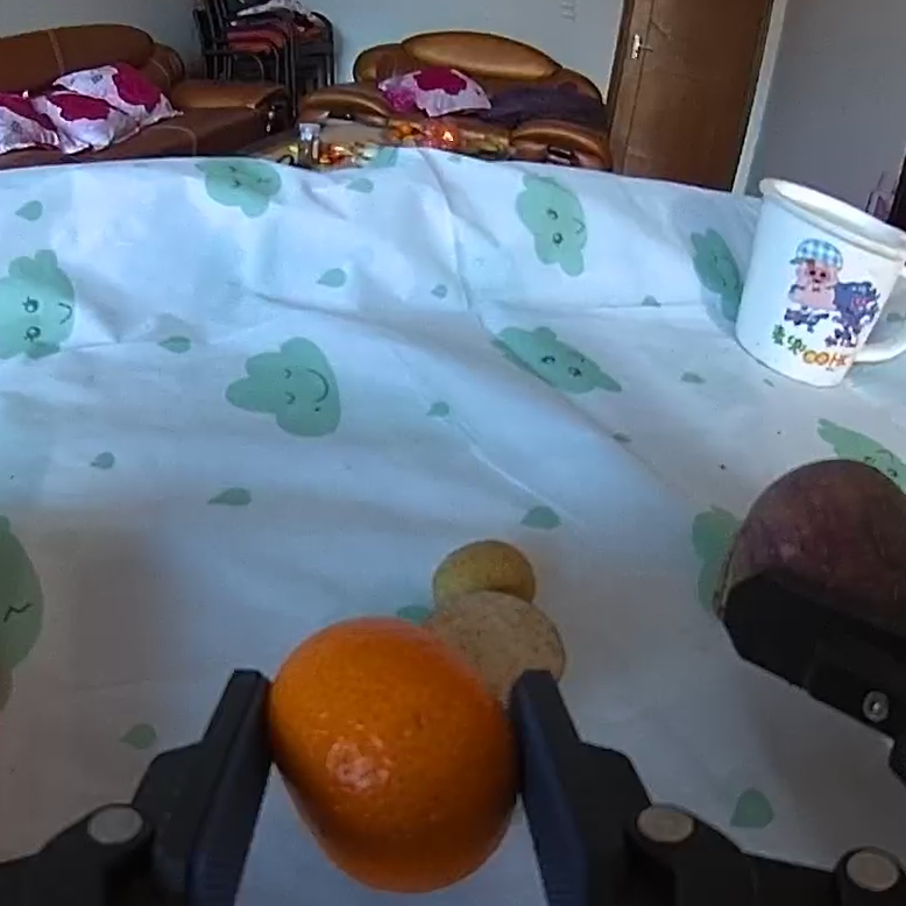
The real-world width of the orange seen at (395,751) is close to 3.4 centimetres.
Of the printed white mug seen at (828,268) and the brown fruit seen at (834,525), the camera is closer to the brown fruit.
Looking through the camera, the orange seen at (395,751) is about 9.6 centimetres away.
